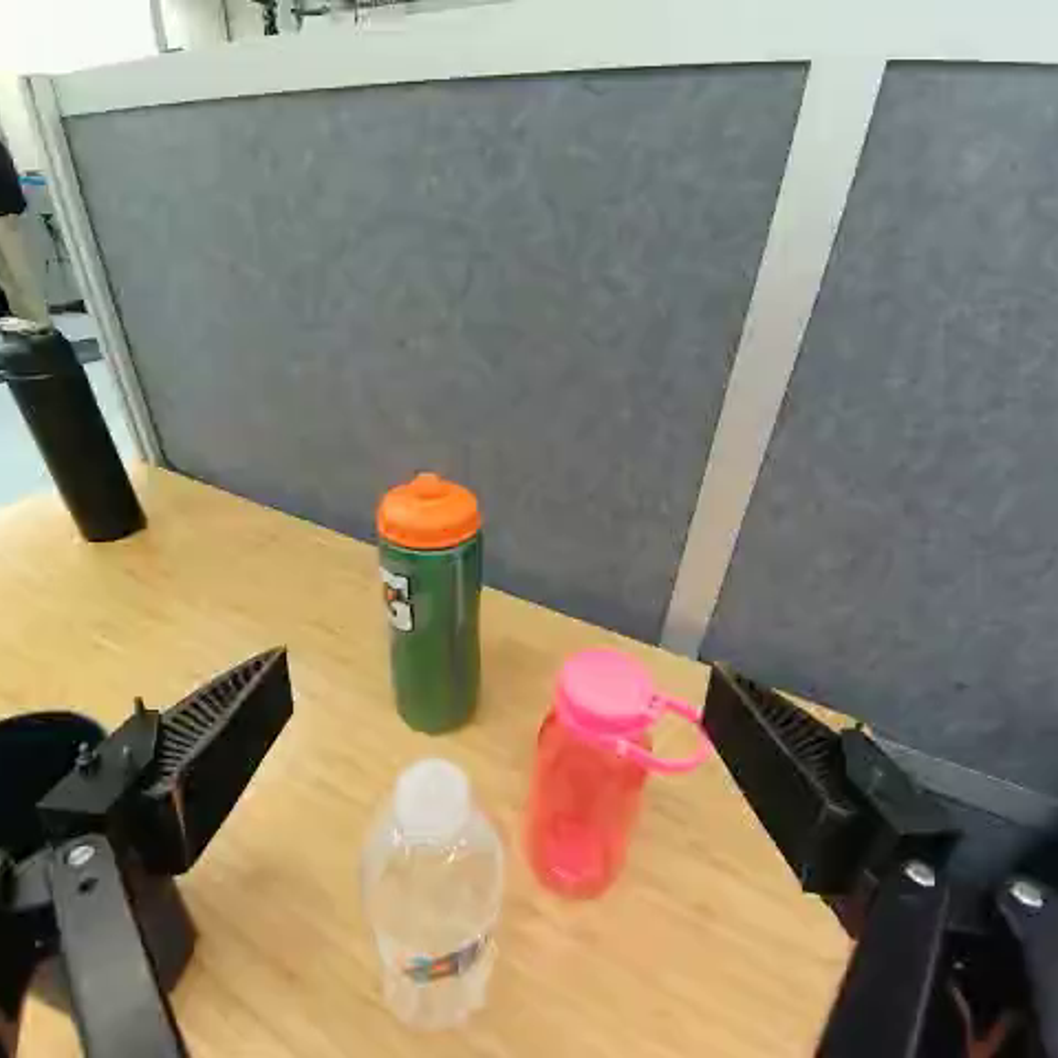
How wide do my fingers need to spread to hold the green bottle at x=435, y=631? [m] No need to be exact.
0.07
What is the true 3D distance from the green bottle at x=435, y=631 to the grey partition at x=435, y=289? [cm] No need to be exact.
33
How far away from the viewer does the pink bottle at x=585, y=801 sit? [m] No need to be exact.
0.29
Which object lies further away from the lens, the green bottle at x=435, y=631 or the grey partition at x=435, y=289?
grey partition
